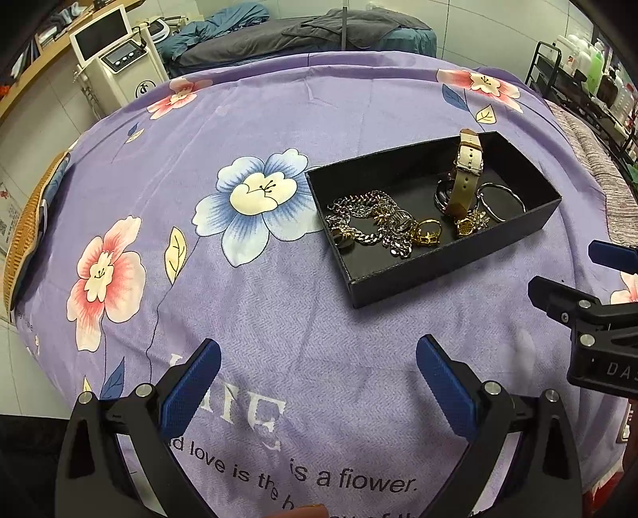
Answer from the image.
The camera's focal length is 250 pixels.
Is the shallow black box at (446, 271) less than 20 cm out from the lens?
Yes
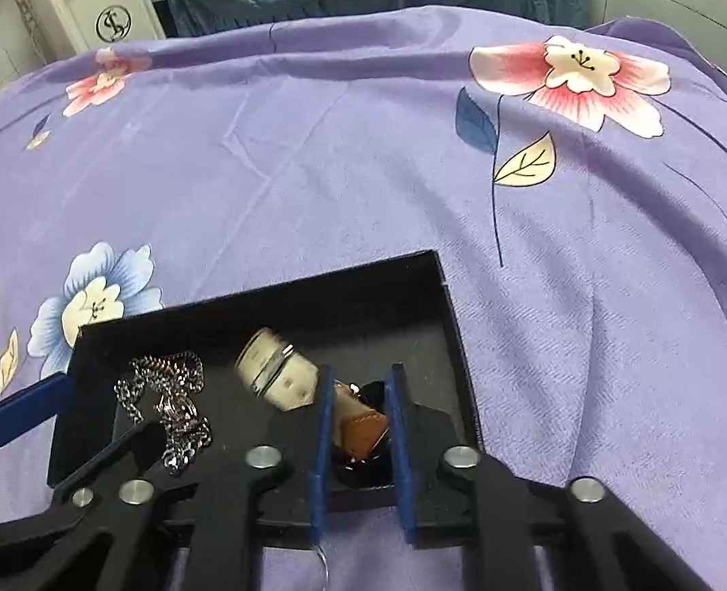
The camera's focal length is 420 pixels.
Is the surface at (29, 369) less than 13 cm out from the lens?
No
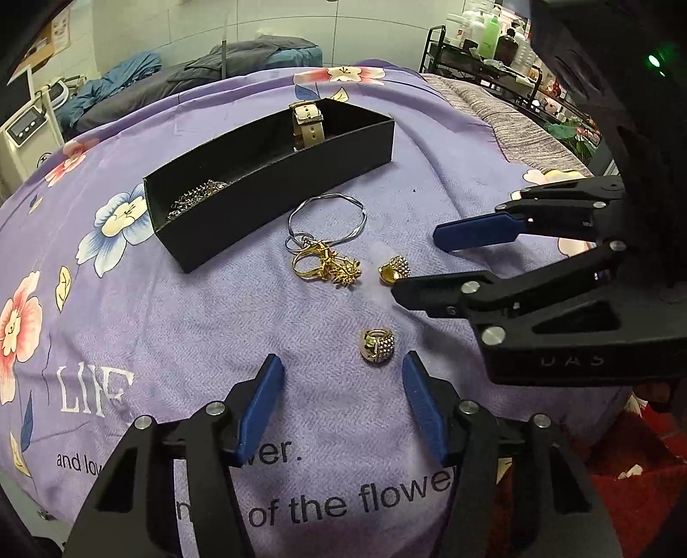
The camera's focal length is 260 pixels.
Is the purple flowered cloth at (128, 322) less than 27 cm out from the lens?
Yes
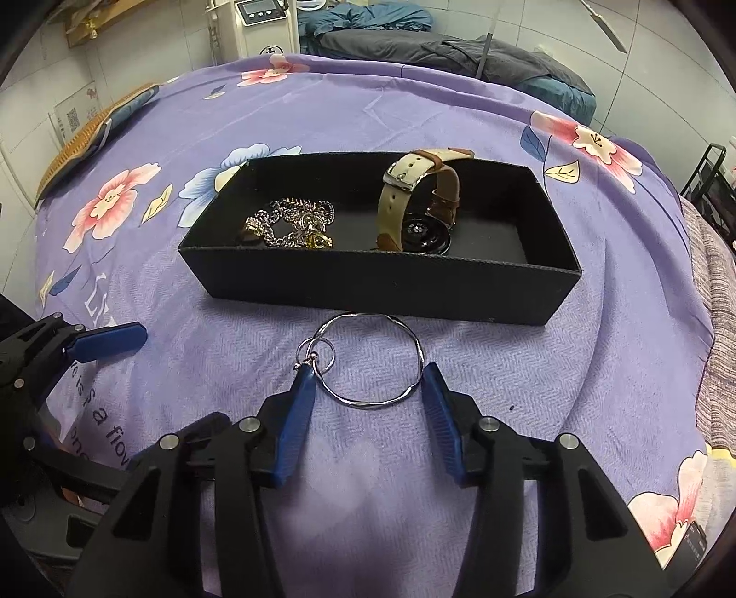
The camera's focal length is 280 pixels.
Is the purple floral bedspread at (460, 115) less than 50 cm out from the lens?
Yes
